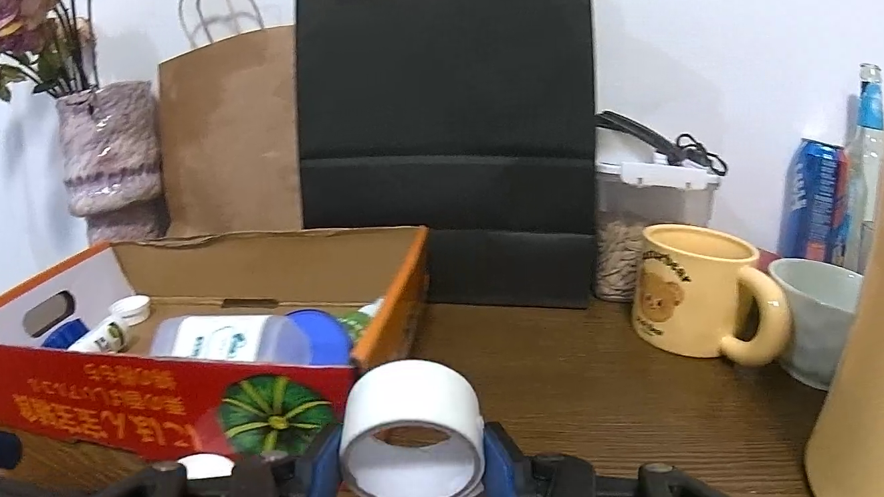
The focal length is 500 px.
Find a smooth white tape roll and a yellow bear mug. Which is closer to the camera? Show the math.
Smooth white tape roll: pixel (406, 390), depth ≈ 13.2 cm
Yellow bear mug: pixel (699, 285), depth ≈ 30.5 cm
Depths: 13.2 < 30.5
Closer: smooth white tape roll
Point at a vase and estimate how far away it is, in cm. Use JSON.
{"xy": [109, 140], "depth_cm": 46.3}
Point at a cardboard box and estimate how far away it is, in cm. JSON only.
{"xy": [157, 409], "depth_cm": 22.1}
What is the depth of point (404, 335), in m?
0.303
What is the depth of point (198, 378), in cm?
20.7
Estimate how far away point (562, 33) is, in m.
0.333
